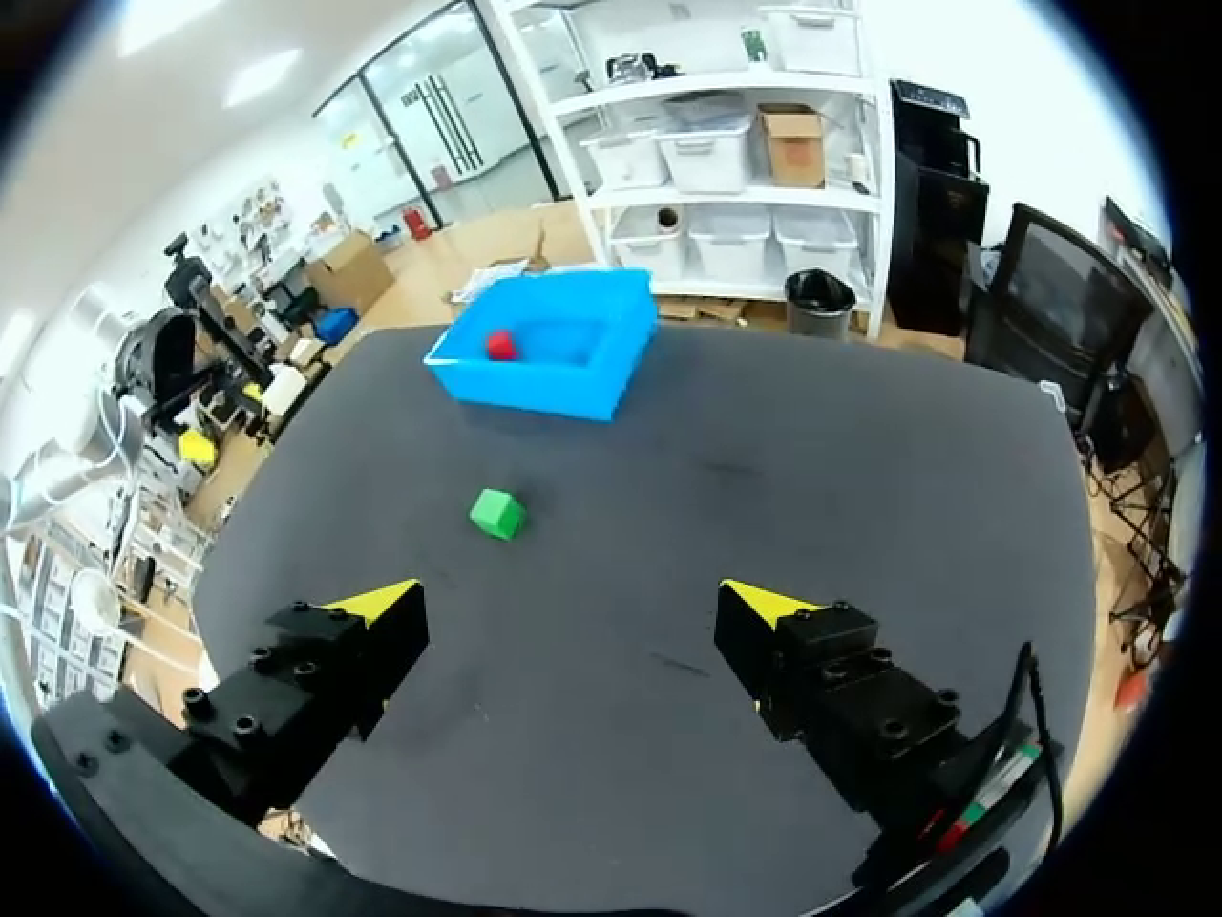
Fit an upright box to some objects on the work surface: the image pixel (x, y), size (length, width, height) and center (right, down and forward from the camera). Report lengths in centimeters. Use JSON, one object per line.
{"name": "green cube", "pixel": [499, 514], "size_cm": [3.4, 3.2, 2.7], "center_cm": [-9.6, 5.0, 33.5]}

